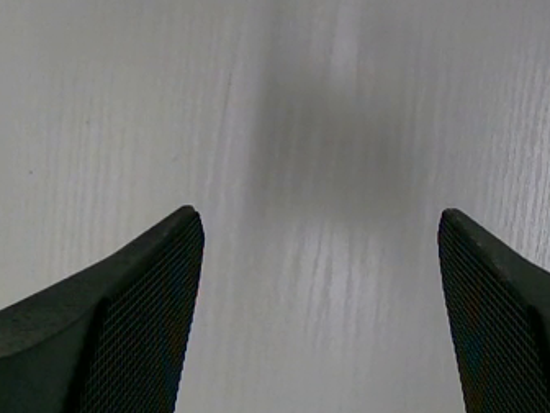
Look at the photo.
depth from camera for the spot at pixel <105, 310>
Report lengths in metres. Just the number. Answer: 0.091
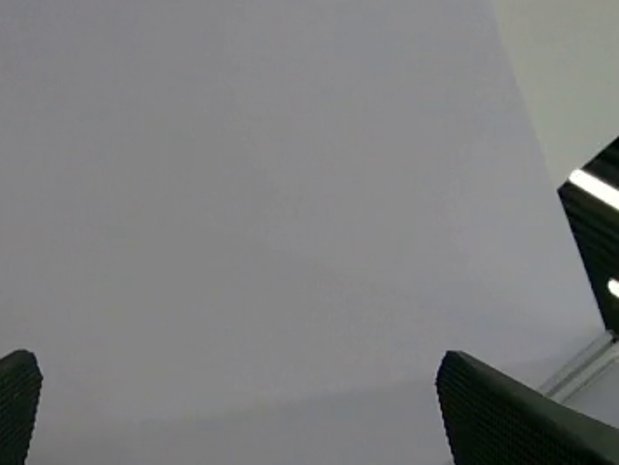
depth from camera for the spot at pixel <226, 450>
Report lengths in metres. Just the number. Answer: 0.694
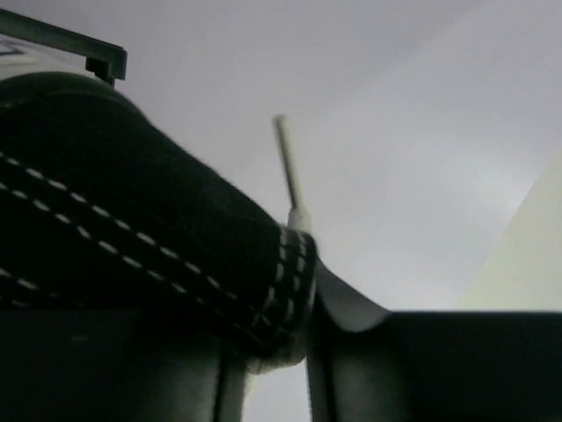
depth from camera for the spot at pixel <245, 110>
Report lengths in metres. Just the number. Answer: 0.363
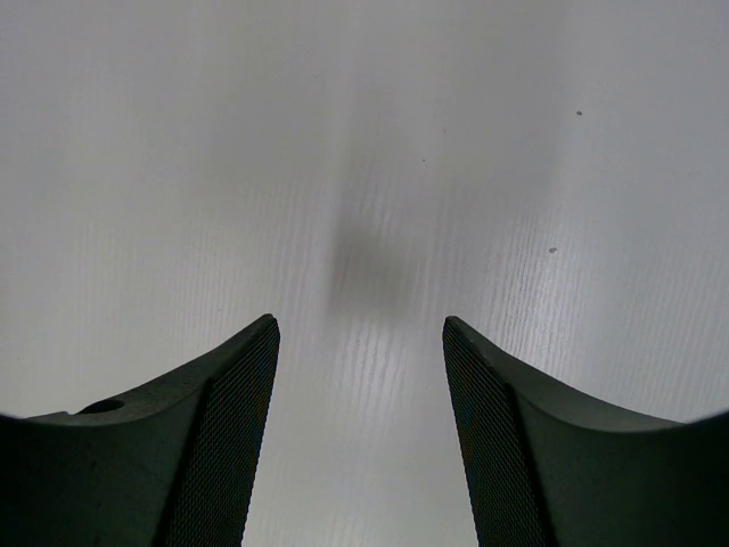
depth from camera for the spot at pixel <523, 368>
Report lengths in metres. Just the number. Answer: 0.099
